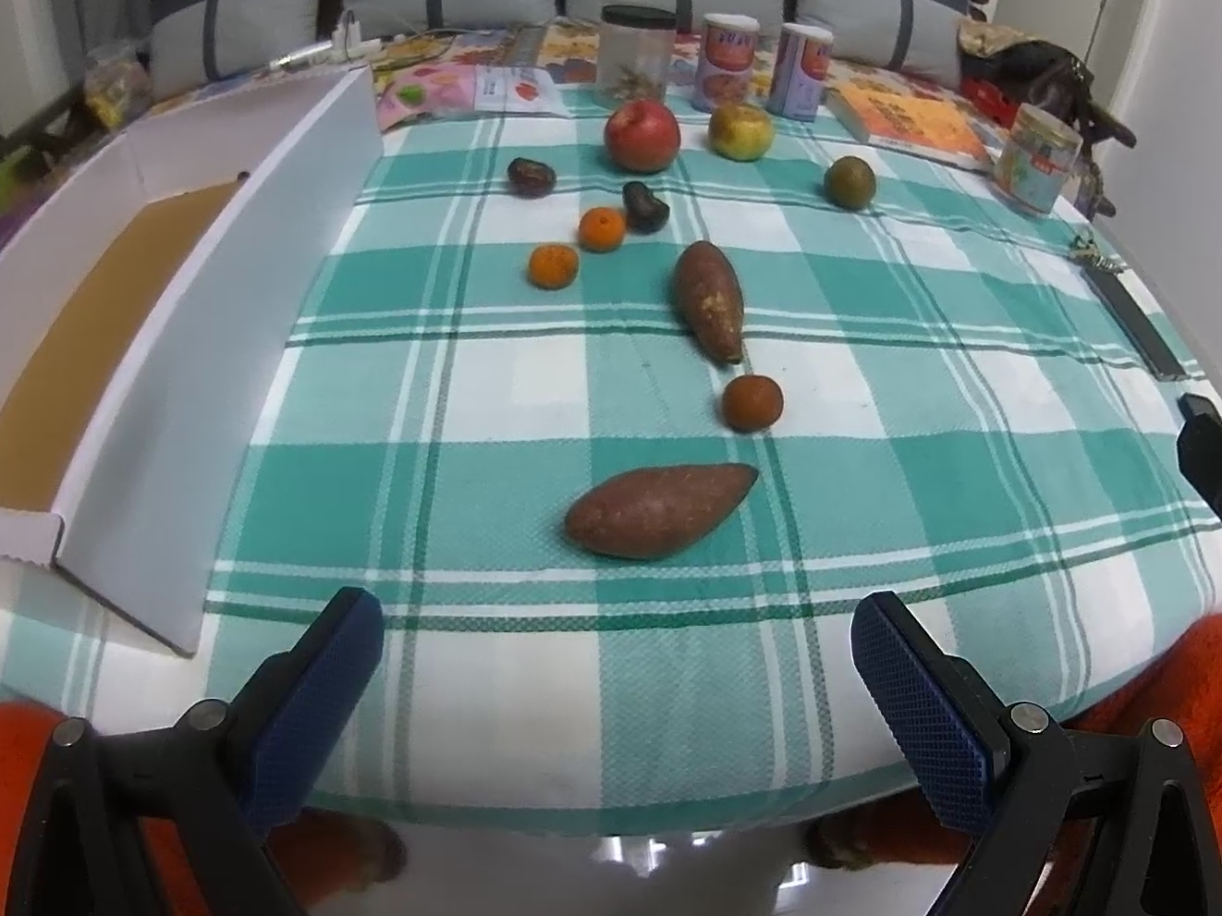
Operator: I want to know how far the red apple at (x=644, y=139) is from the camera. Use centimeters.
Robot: 43.1 cm from the camera.
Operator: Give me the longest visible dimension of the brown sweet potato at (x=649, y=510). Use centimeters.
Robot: 7.4 cm or so.
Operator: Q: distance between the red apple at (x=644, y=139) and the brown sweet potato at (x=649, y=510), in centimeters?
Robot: Looks like 34.1 cm.
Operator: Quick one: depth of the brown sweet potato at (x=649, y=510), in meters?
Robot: Its depth is about 0.231 m.
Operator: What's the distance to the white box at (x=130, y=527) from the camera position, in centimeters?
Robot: 16.3 cm from the camera.
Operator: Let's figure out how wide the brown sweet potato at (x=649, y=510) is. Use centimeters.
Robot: I'd say 3.7 cm.
